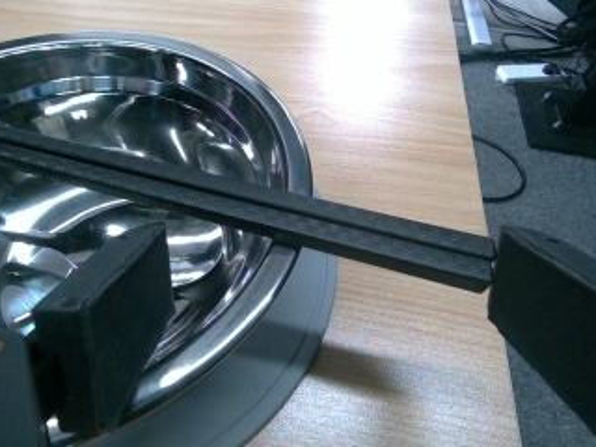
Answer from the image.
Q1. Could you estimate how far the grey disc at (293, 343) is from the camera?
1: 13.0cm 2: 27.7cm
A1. 1: 13.0cm

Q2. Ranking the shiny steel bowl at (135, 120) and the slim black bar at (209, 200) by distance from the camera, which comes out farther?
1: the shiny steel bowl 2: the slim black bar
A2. 1: the shiny steel bowl

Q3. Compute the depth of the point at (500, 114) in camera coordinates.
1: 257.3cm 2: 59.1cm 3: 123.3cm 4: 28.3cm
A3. 3: 123.3cm

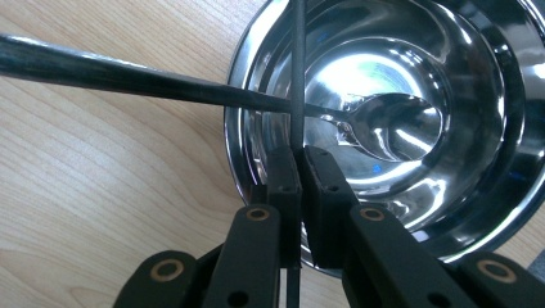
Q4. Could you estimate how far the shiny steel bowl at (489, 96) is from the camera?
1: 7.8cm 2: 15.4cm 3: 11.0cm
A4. 3: 11.0cm

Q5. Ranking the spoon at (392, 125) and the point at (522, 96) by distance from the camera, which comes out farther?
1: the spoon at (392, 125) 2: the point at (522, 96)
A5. 1: the spoon at (392, 125)

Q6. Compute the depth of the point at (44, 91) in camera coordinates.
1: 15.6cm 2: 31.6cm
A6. 1: 15.6cm

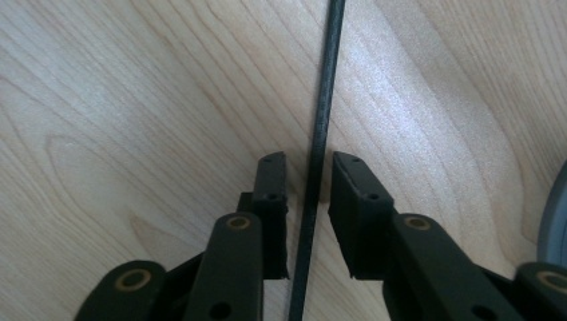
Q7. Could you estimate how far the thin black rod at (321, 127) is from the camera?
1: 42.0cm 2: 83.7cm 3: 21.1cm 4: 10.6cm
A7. 4: 10.6cm

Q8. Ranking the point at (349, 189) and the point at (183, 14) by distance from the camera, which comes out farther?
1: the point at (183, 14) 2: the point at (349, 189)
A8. 1: the point at (183, 14)

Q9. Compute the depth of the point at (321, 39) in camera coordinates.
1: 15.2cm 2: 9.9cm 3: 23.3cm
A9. 2: 9.9cm

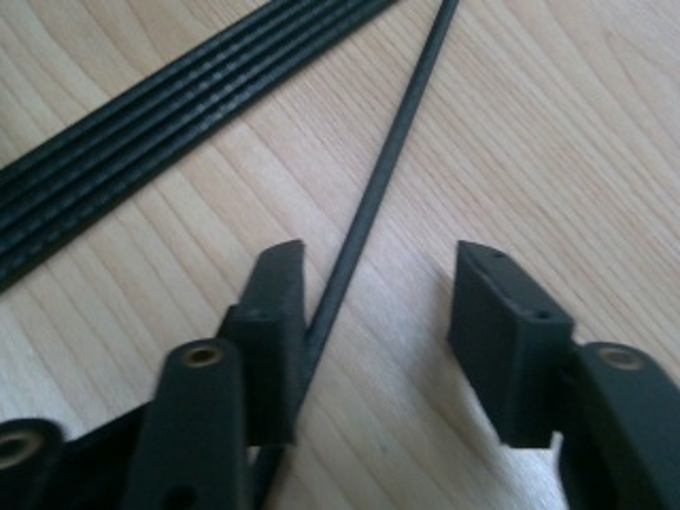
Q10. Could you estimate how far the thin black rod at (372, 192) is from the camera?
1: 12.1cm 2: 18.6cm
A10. 1: 12.1cm

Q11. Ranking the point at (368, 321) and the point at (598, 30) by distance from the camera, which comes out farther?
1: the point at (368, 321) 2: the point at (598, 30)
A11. 2: the point at (598, 30)

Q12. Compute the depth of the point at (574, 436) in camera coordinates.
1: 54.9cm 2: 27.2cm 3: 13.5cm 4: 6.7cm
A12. 4: 6.7cm

